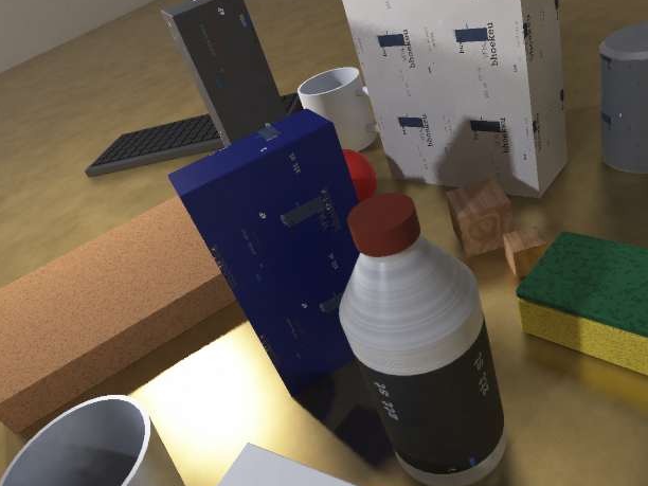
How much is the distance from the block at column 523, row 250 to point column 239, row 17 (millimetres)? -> Roughly 313 mm in a straight line.
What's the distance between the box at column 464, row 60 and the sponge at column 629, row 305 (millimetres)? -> Just about 242 mm.
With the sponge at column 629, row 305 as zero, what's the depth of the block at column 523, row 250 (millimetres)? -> Estimated 88 mm.
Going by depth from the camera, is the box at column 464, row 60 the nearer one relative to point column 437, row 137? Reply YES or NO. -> YES
